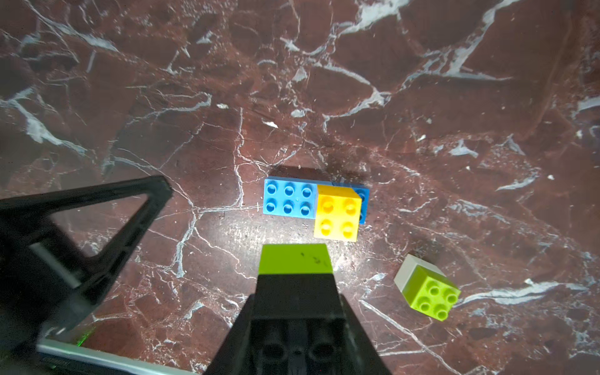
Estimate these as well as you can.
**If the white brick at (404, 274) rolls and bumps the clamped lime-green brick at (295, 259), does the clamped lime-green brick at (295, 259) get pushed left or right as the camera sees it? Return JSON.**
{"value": "left"}

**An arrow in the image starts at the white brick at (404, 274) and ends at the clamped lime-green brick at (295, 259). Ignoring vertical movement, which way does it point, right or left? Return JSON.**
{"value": "left"}

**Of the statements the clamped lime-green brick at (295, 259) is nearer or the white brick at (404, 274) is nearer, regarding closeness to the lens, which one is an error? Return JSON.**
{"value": "the white brick is nearer"}

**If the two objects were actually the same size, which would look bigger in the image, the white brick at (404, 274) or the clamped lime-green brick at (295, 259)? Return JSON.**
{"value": "the clamped lime-green brick"}

